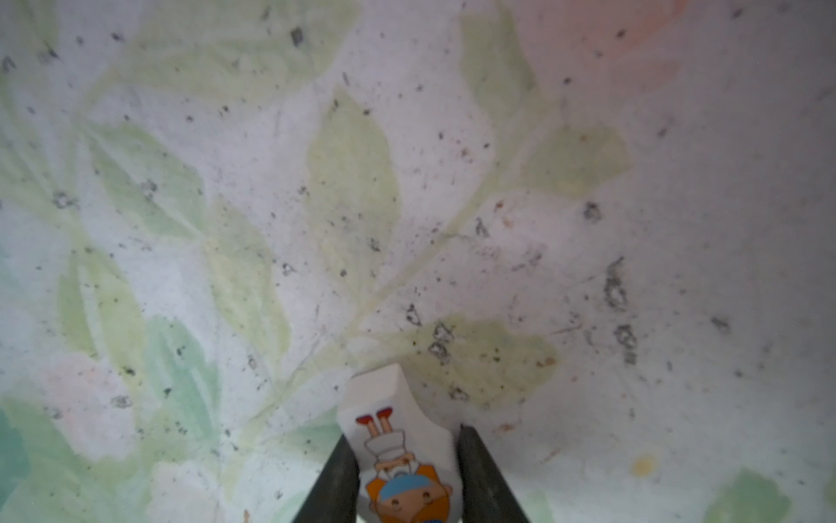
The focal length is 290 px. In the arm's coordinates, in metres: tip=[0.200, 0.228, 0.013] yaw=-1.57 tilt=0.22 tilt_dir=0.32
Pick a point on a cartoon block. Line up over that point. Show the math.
Cartoon block: at (392, 395)
Where the gripper would land: (406, 444)
Offset right in the picture: about -0.003 m
Offset up in the picture: about 0.024 m
Picture right, in the arm's axes = (cos(yaw), sin(yaw)) = (cos(-1.57), sin(-1.57)) = (0.001, -1.000)
Picture up, in the arm's axes = (-sin(yaw), cos(yaw)) = (1.000, 0.001)
Move = offset right * picture right + offset up * picture up = -0.003 * (0.001, -1.000) + 0.024 * (1.000, 0.001) = (0.024, 0.003) m
Target = tip + move = (0.200, 0.228) + (0.024, 0.003) = (0.224, 0.231) m
Distance to move = sqrt(0.024^2 + 0.003^2) = 0.024 m
Lined up to begin with (within 0.02 m)? 0.024 >= 0.02, so no
